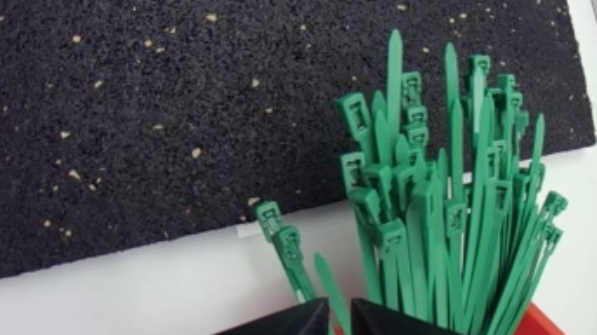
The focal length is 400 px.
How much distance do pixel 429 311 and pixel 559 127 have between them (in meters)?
0.220

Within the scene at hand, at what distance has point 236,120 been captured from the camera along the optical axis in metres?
0.199

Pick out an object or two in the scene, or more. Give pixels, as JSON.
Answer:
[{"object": "ties", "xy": [448, 205]}]

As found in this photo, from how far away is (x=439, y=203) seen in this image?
13.0 cm

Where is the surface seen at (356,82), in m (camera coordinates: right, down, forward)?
(0.032, -0.048, 0.218)

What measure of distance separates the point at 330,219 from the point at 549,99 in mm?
205

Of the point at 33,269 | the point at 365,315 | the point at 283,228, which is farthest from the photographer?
the point at 33,269

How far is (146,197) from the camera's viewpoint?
0.606 ft

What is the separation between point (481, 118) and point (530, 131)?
16.8 cm

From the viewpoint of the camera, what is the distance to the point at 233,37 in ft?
0.653

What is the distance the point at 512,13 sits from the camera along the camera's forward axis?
25.8 cm

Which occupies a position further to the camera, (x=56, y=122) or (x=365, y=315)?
(x=56, y=122)

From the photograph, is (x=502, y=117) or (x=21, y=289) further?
(x=21, y=289)

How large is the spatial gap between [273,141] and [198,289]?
88 millimetres

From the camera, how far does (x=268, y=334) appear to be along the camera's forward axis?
6.8cm

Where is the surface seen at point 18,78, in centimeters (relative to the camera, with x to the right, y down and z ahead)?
(-14.8, -4.9, 16.5)

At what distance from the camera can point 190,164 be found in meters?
0.191

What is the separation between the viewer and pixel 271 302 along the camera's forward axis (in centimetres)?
21.3
